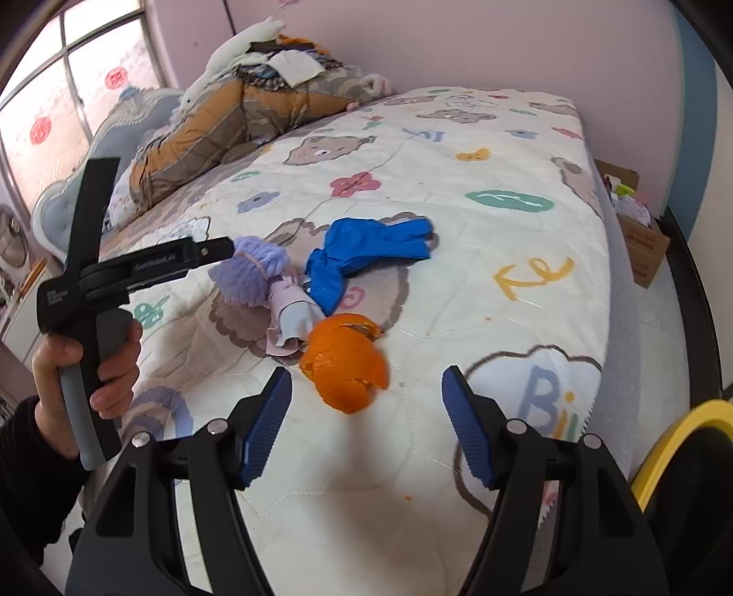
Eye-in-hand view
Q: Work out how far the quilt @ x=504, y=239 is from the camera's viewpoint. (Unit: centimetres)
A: About 23.9 centimetres
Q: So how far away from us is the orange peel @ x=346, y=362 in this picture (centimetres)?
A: About 15.6 centimetres
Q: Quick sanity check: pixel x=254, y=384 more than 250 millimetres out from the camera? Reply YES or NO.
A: NO
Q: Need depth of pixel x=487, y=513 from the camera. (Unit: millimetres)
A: About 100 millimetres
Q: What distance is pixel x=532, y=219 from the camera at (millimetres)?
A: About 254 millimetres
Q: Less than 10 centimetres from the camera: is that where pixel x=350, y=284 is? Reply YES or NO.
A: NO
